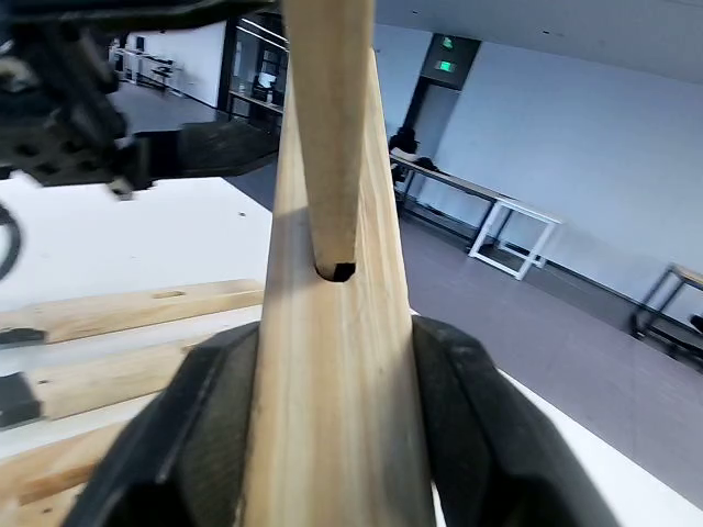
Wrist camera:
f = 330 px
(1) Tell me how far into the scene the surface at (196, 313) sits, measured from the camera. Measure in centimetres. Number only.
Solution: 34.4
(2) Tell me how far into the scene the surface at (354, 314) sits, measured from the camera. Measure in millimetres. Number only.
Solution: 94
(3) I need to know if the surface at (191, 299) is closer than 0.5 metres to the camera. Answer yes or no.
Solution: Yes
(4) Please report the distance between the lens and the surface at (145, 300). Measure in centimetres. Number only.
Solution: 32.8
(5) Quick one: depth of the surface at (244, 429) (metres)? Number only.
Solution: 0.077
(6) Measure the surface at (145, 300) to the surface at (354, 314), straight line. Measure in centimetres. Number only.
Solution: 30.7
